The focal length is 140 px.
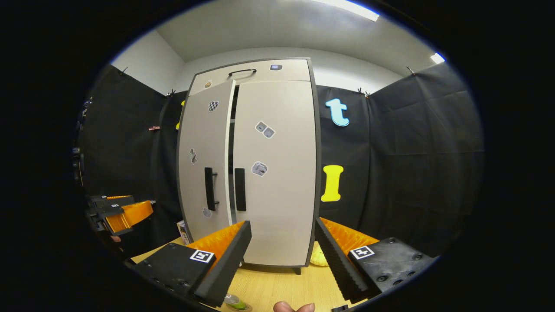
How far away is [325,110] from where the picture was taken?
1.06 meters

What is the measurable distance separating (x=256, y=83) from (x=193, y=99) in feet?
0.88

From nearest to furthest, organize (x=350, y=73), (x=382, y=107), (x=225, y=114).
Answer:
(x=225, y=114)
(x=382, y=107)
(x=350, y=73)

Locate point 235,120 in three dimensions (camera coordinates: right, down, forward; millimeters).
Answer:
(-138, -142, 421)

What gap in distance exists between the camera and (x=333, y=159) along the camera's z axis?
40.66 inches

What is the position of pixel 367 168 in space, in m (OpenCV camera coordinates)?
(0.761, 0.093, 1.023)

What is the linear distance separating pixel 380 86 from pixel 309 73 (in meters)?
1.55

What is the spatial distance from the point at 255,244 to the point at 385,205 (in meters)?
0.97

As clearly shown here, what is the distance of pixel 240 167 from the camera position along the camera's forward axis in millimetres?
415

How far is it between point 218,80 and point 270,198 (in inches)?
21.81

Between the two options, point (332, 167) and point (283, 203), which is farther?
point (332, 167)

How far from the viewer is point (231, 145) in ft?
1.39

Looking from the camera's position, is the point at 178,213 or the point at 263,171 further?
the point at 178,213

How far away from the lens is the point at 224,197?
343mm

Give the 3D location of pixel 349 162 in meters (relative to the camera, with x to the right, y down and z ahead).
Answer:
(0.576, 0.028, 1.031)

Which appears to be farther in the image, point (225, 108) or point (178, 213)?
point (178, 213)

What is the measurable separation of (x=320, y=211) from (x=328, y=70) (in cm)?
162.1

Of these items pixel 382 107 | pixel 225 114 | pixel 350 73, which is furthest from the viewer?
pixel 350 73

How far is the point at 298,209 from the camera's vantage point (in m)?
0.41

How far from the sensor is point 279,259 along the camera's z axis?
1.342ft

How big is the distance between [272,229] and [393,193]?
35.67 inches

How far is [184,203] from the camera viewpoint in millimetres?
448

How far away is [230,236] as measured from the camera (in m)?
0.11
